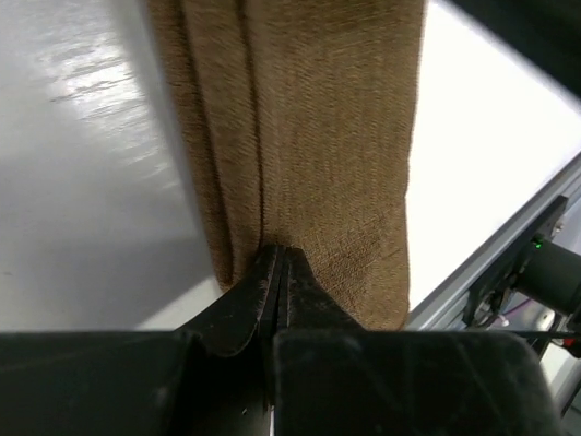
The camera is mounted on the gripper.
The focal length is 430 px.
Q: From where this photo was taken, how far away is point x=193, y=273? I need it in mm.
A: Approximately 143 millimetres.
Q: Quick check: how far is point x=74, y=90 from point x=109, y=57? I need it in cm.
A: Approximately 1.1 centimetres.
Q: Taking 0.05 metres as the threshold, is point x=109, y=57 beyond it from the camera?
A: Yes.
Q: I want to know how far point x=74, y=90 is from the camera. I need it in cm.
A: Approximately 9.3 centimetres.
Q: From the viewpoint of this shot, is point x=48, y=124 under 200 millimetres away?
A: Yes.
